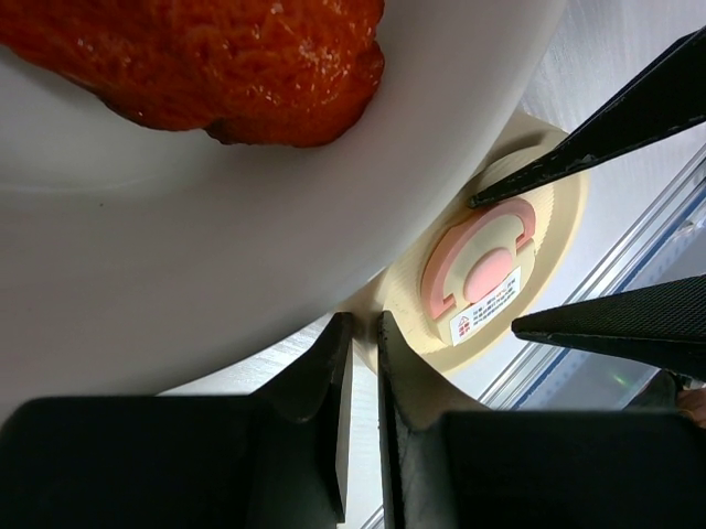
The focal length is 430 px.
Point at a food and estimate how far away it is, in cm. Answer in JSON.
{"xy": [285, 72], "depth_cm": 5.3}
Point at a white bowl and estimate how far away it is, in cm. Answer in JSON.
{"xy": [166, 254], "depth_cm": 6.5}
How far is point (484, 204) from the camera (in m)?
0.137
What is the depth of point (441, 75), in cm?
6.4
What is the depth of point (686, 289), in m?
0.119
